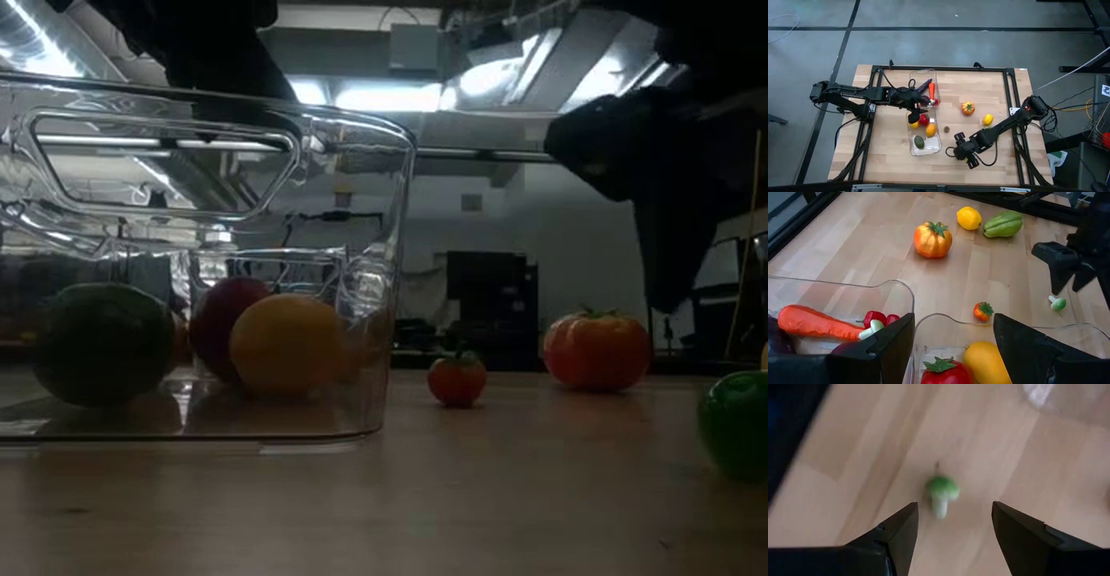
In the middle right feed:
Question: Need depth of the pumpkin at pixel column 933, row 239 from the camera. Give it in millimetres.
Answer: 342

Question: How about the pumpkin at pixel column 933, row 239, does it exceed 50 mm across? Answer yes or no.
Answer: yes

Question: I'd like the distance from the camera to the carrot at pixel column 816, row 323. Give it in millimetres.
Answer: 247

